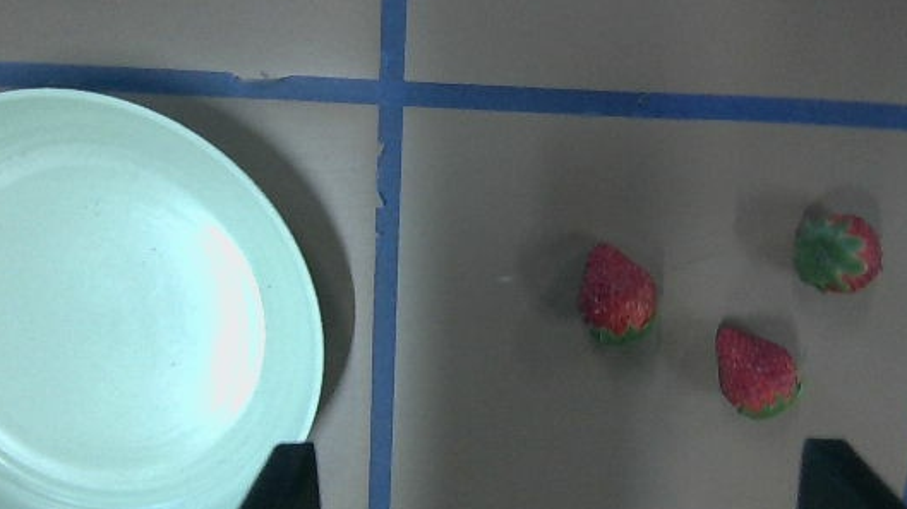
* **TCP to the pale mint plate at 129,324 along tool axis (millimetres):** 169
* **the pale mint plate at 129,324 left-right relation to gripper:** left
* **gripper approach distance the strawberry at 616,300 (millimetres):** 152
* **the strawberry at 616,300 lateral side relative to the gripper:** right
